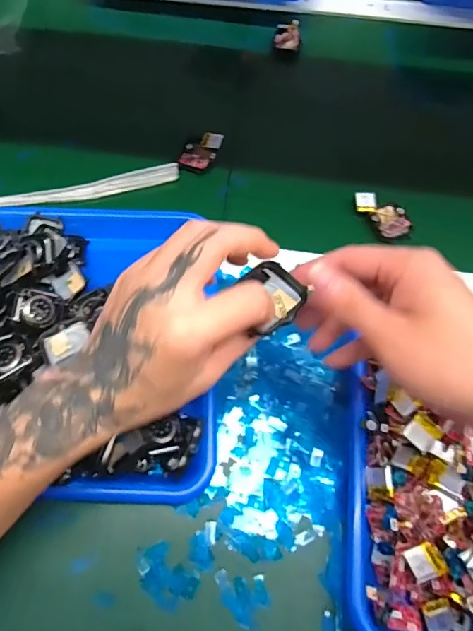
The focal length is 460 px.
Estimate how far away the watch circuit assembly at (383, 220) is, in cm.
48.0
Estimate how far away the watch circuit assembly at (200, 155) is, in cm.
51.7
